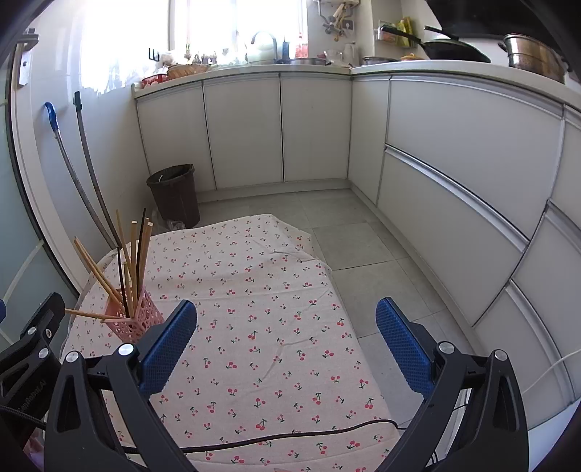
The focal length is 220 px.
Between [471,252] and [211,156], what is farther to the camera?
[211,156]

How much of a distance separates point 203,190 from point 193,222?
0.251 metres

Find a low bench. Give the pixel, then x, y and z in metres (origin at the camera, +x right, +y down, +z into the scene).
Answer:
(276, 327), at (-0.017, 0.147, 0.358)

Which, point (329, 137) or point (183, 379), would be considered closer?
point (183, 379)

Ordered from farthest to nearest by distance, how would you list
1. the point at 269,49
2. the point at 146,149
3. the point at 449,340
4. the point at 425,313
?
1. the point at 269,49
2. the point at 146,149
3. the point at 425,313
4. the point at 449,340

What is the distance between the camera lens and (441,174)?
22.04 inches

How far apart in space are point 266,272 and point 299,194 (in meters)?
0.952

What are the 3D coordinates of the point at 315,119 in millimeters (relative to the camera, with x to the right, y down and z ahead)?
(155, -653, 1092)

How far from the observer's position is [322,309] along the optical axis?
38.4 cm

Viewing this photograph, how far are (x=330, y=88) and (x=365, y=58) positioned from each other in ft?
0.919

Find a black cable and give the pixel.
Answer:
[291, 435]

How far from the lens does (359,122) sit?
1025 millimetres

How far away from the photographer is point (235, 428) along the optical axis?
0.706 feet

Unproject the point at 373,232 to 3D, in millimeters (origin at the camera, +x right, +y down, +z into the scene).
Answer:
(415, -37, 1018)

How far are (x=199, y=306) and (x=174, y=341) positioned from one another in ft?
1.127

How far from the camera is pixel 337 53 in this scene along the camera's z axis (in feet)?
3.785

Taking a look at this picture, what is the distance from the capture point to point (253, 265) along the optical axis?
1.536ft

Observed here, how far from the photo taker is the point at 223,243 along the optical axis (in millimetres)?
541

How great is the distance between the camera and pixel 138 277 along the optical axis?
10.87 inches
